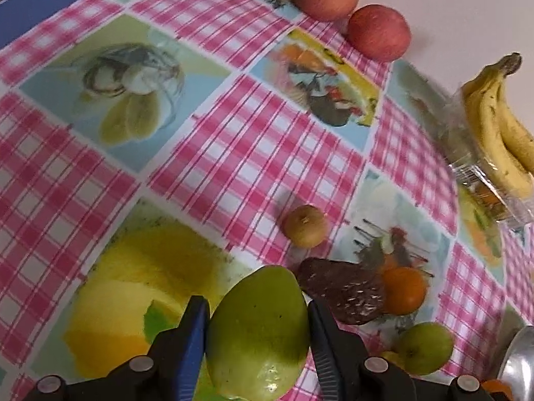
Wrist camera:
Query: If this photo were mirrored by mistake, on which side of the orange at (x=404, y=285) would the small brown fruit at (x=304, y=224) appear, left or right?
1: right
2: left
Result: 1: right
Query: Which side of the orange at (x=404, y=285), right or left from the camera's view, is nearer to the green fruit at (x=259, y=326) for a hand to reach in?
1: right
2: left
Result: 2: left
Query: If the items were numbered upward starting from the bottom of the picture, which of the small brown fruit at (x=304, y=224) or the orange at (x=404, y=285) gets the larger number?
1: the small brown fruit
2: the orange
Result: 1: the small brown fruit
